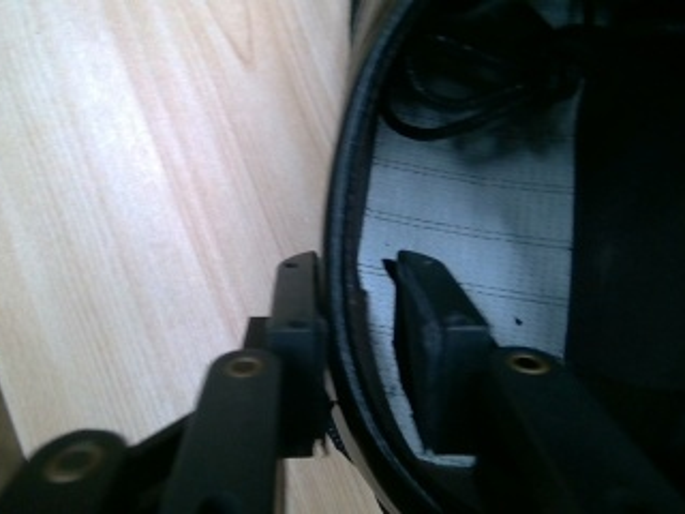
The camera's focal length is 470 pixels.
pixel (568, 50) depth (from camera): 0.164 m.
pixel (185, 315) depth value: 0.162 m.
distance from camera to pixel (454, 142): 0.167 m.
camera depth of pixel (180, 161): 0.164 m.
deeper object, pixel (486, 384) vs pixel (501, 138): Pixel (501, 138).
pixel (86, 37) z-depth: 0.167 m.
